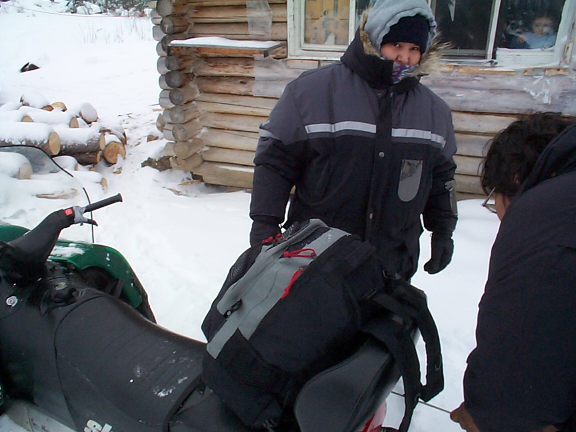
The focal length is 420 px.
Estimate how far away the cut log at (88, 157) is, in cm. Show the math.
Edge pixels: (71, 156), (102, 152)
Real size ≈ 42.2 cm
Size in pixels = sqrt((102 - 71)^2 + (156 - 152)^2) = 31 px
Depth = focal length * real size / size in pixels = 420 * 42.2 / 31 = 571.7 cm
